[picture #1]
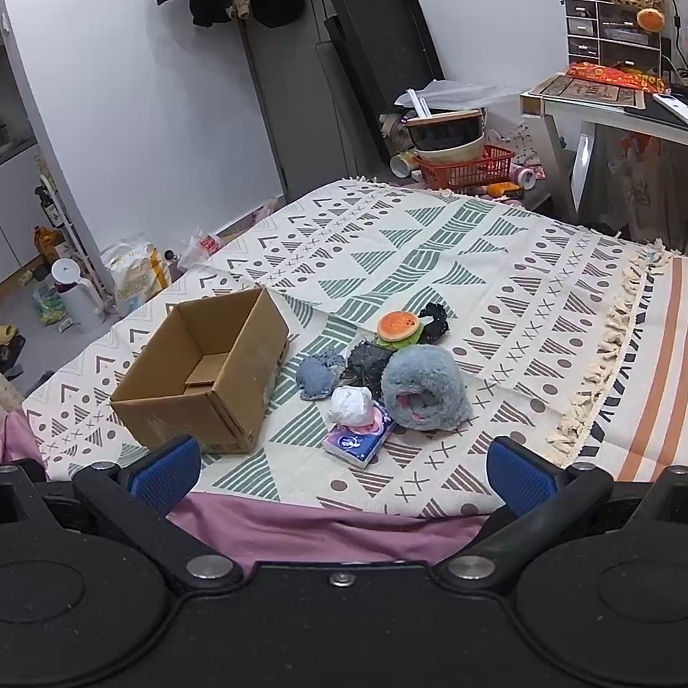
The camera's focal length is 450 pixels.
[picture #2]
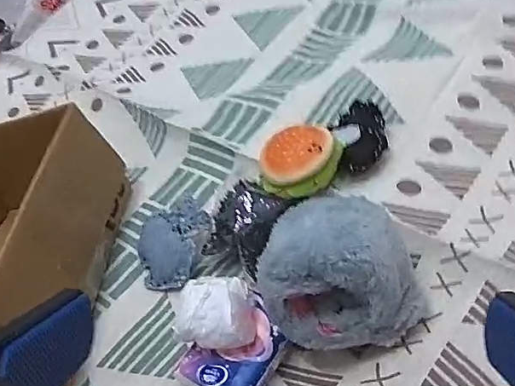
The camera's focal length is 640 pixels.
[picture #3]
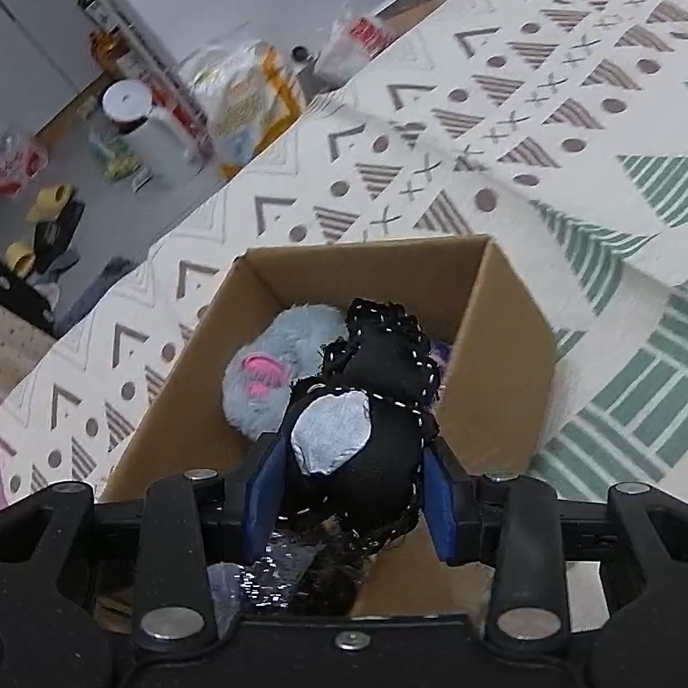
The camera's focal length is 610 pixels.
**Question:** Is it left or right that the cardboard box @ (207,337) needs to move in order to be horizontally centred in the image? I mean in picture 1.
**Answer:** Right.

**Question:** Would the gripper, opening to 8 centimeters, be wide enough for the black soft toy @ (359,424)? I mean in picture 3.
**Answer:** Yes.

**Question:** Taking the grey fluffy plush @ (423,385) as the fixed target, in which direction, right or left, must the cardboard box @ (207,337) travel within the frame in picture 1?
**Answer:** Right.

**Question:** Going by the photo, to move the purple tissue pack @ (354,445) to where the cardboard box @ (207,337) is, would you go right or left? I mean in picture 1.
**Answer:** Left.

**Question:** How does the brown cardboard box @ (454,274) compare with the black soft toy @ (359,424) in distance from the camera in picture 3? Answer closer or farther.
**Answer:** Farther.

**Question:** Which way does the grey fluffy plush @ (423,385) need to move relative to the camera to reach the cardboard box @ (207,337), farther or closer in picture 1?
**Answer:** Farther.

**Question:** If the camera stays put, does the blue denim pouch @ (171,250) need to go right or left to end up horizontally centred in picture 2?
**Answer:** Right.

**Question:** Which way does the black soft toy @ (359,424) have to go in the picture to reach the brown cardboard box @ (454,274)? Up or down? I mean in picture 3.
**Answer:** Up.

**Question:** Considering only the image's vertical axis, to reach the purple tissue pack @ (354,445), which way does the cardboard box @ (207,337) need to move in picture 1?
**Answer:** Down.

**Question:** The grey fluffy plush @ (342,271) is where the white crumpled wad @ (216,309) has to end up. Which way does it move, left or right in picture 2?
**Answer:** Right.

